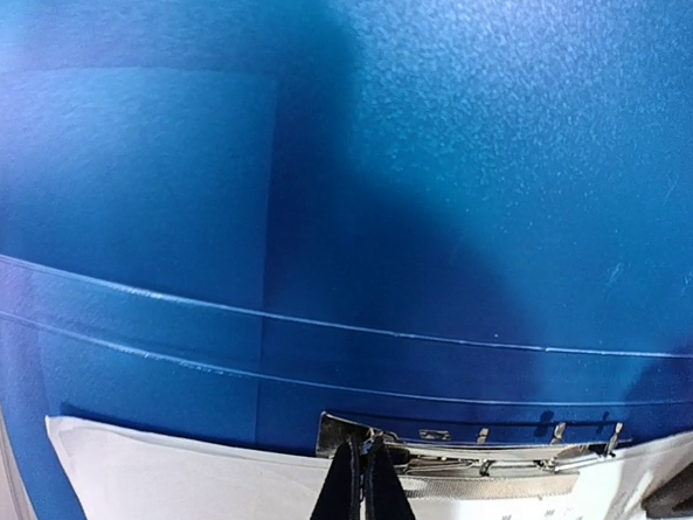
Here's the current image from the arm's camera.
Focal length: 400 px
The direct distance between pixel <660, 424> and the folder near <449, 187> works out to 11.6 centimetres.
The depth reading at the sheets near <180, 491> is 10.9 centimetres.
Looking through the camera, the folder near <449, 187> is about 8.3 centimetres away.
